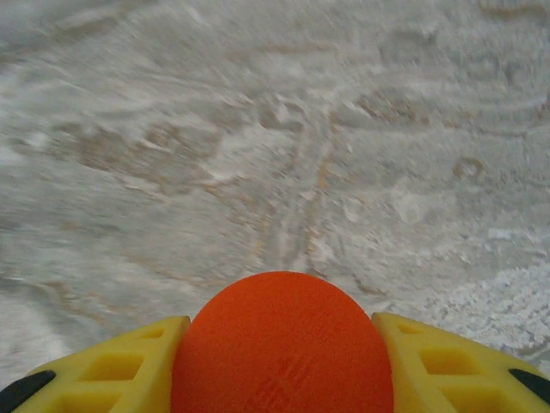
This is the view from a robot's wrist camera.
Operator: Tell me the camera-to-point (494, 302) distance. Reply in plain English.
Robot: I'd say 0.163 metres.
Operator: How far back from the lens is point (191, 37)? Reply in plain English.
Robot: Point (191, 37) sits about 0.216 metres away.
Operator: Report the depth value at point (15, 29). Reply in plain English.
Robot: 0.244 metres.
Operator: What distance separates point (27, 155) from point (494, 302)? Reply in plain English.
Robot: Somewhere around 0.295 metres.
